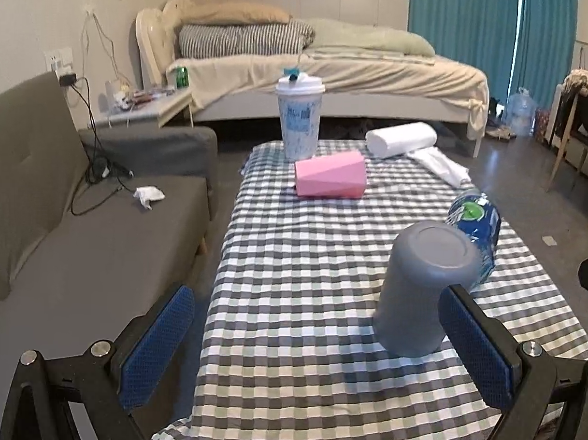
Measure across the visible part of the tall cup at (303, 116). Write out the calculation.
True size ≈ 7.0 cm
Opposite edges: (280, 119), (320, 114)
Size in pixels = sqrt((320 - 280)^2 + (119 - 114)^2) = 40 px
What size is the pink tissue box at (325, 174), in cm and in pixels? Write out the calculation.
True size ≈ 9.7 cm
Opposite edges: (295, 176), (366, 173)
Size in pixels = sqrt((366 - 295)^2 + (176 - 173)^2) = 71 px
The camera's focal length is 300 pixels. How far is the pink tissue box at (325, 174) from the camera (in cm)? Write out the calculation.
Distance = focal length * true size / size in pixels = 300 * 9.7 / 71 = 41.0 cm
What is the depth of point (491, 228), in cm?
27.7
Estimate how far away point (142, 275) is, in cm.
54.7
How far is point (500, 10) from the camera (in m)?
2.567
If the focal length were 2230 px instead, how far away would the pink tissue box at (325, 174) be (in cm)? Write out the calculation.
Distance = focal length * true size / size in pixels = 2230 * 9.7 / 71 = 304.7 cm
